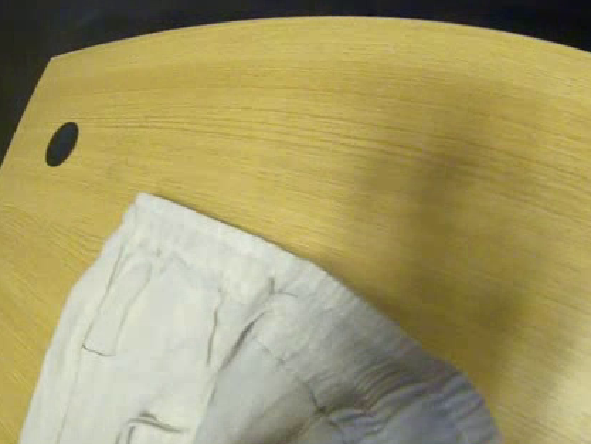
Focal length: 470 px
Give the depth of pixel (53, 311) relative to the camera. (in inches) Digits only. 13.5
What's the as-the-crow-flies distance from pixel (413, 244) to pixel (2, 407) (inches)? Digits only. 16.1
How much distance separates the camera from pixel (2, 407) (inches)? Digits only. 13.4
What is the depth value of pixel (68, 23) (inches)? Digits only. 19.8
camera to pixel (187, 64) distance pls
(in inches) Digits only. 14.6
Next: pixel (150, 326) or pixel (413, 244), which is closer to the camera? pixel (413, 244)
